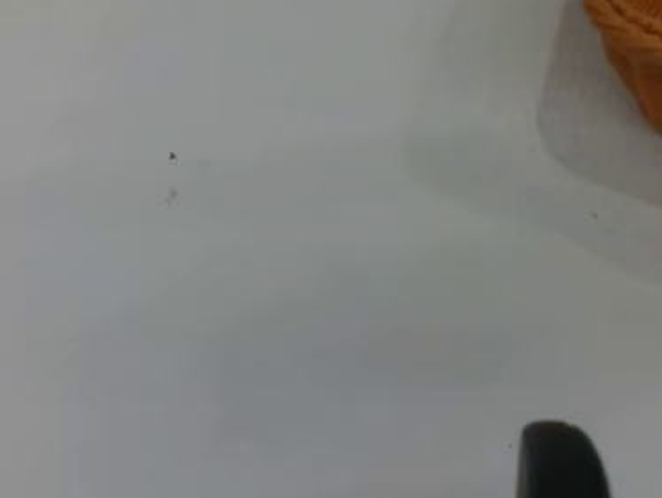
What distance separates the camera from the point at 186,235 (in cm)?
49.2

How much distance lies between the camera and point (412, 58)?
52.7 centimetres

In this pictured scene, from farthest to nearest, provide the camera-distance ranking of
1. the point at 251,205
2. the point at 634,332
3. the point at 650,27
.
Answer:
the point at 251,205
the point at 634,332
the point at 650,27

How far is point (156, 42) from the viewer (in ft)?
1.791

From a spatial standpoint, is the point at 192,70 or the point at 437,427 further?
the point at 192,70

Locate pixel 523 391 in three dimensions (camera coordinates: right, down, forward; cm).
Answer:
(7.8, 5.8, 44.2)

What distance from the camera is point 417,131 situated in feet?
1.664

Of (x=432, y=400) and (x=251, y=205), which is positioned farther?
(x=251, y=205)

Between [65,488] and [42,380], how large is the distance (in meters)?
0.049

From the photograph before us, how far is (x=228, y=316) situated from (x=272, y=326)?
2.0 centimetres

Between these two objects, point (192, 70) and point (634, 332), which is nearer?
point (634, 332)

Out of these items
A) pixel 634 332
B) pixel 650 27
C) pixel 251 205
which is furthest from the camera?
pixel 251 205

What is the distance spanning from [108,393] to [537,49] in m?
0.254

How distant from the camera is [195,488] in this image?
0.436m

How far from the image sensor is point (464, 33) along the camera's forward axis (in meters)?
0.531

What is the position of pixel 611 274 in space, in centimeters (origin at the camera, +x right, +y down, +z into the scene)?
(11.9, 1.1, 46.2)

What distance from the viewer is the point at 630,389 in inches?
17.23

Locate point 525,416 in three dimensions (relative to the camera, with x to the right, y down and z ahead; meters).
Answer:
(0.078, 0.067, 0.436)

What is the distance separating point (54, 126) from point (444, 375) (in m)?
0.223

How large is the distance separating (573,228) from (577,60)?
9.2cm

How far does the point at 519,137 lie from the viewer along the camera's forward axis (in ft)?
1.641

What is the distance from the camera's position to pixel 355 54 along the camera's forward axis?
1.744ft

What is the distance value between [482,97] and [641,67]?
0.338 ft
